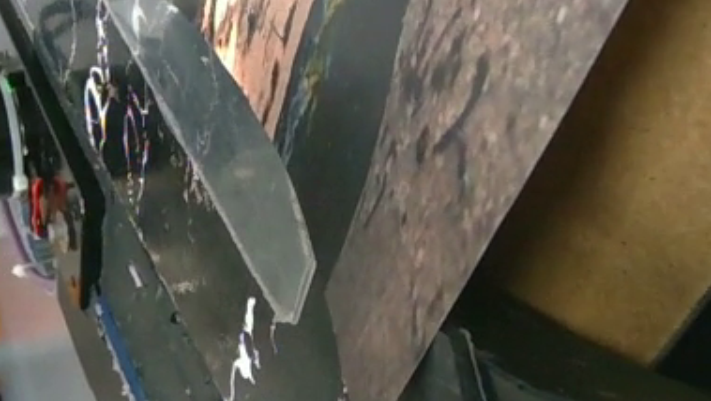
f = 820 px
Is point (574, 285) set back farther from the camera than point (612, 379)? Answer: Yes.
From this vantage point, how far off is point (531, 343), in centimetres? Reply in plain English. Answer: It's about 9 centimeters away.
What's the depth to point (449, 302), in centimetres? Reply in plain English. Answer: I'd estimate 10 centimeters.
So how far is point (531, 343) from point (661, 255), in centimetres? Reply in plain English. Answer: approx 2 centimeters
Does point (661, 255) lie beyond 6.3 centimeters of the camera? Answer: Yes.
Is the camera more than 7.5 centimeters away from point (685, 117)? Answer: Yes.
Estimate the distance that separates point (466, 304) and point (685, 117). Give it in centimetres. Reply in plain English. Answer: Roughly 3 centimeters in a straight line.
